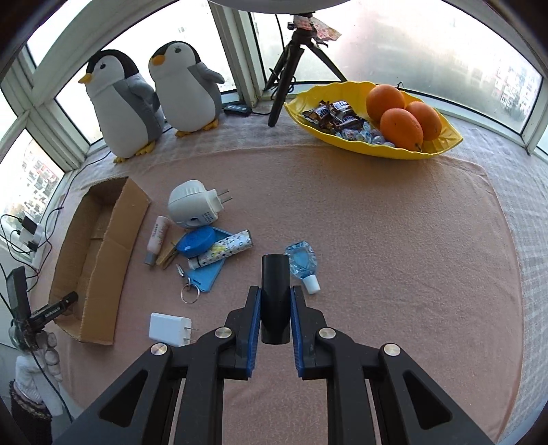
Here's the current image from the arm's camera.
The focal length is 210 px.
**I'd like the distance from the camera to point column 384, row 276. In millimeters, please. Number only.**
209

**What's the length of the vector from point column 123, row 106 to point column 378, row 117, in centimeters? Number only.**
51.2

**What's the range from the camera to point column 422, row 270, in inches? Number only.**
7.9

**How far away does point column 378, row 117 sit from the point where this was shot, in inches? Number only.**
11.5

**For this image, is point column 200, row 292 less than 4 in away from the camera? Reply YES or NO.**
NO

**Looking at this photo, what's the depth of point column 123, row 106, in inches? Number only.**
11.8

